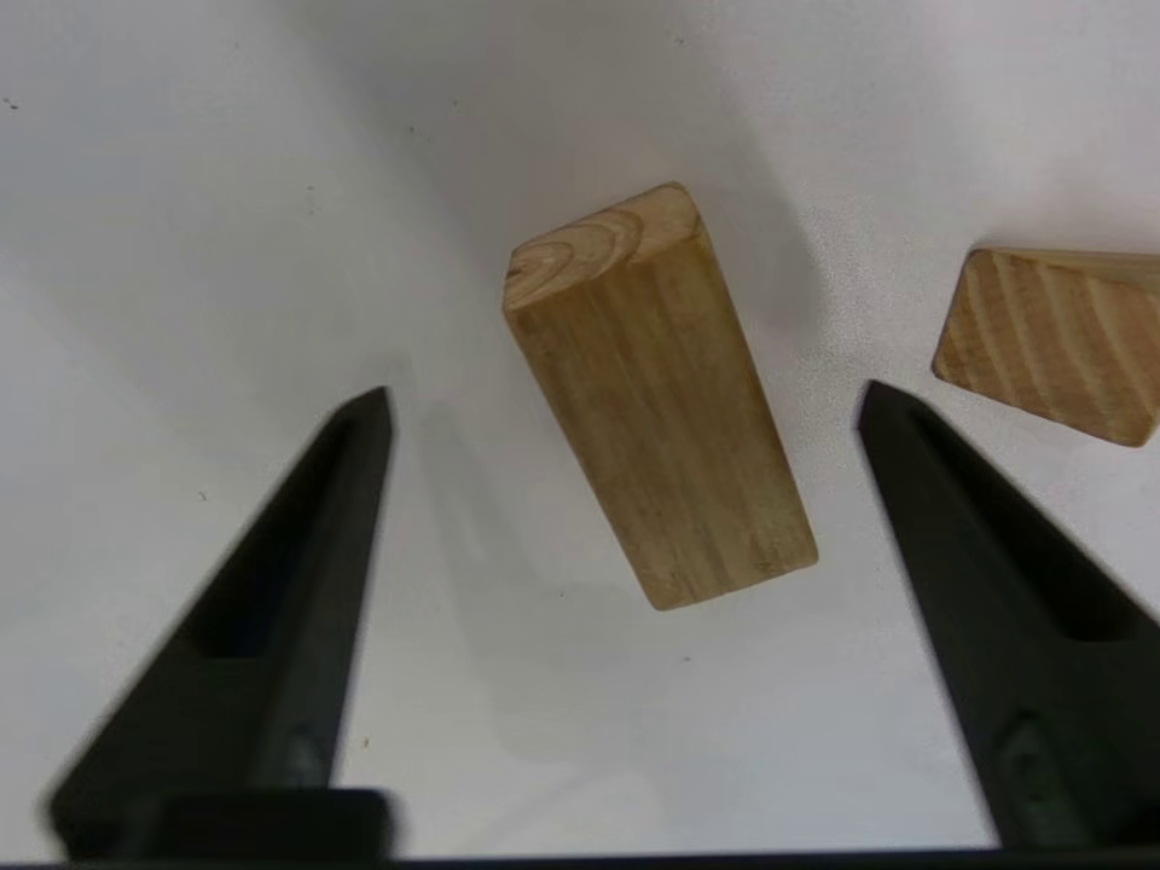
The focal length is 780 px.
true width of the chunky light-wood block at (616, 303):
2.8 cm
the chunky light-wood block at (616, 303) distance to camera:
10.3 cm
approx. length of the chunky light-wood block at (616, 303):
6.4 cm
